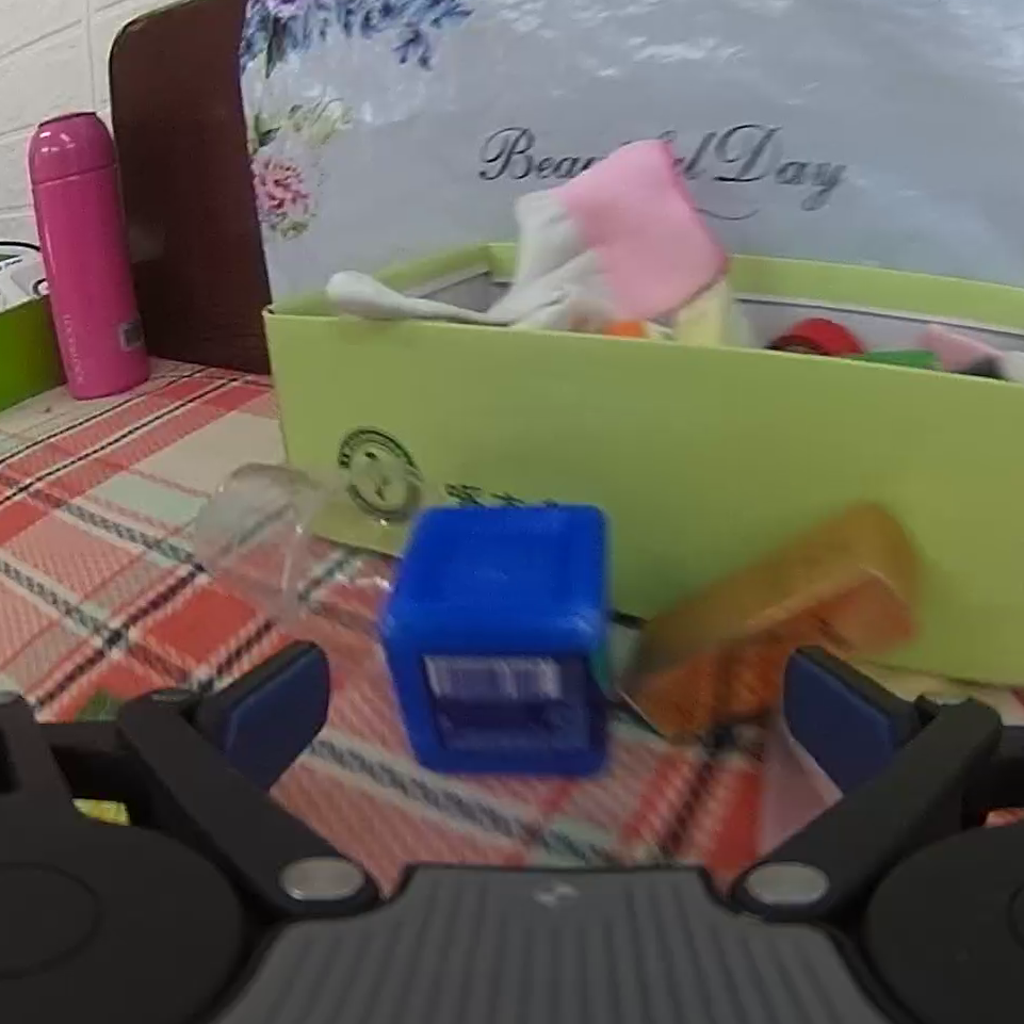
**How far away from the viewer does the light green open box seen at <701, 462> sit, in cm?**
Depth: 21.1 cm.

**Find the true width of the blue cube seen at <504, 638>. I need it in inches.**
Best guess: 2.1 in.

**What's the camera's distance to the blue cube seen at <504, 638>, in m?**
0.177 m.

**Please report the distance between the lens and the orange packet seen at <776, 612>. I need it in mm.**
Its depth is about 184 mm.

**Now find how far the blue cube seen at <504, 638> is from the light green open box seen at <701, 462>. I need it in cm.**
Approximately 7.3 cm.

